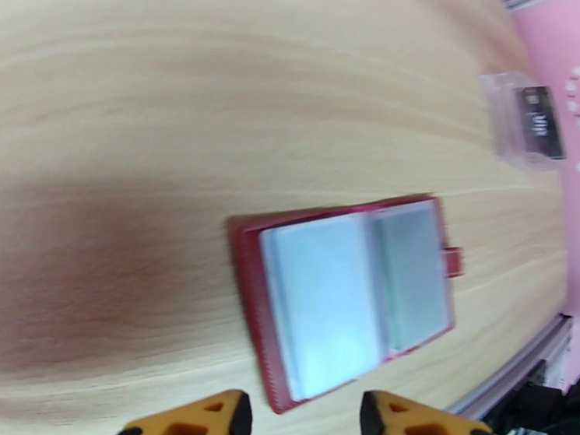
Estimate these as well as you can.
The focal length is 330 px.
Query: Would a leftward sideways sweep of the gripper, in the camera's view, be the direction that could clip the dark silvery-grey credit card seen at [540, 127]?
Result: no
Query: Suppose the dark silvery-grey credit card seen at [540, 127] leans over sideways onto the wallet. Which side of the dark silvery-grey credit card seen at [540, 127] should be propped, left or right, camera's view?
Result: left
